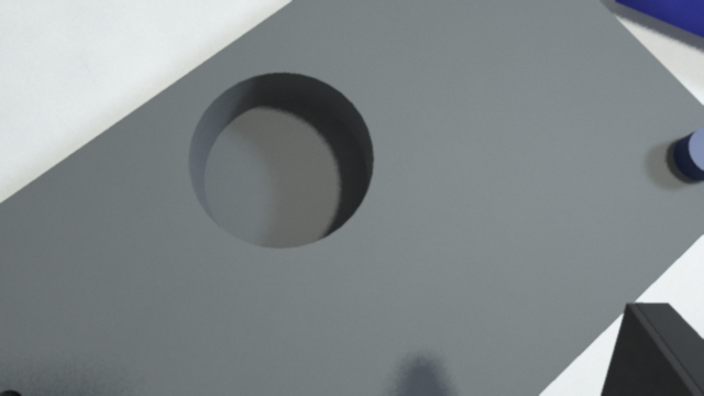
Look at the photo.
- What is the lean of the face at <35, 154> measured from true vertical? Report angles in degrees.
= 90
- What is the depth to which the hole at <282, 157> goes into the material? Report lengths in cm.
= 1.9
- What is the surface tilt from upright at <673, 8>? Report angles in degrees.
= 0
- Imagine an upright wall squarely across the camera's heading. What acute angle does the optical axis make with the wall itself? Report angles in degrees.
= 14
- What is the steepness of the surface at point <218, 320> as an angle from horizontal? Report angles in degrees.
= 0
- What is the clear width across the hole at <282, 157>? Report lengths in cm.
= 4.7
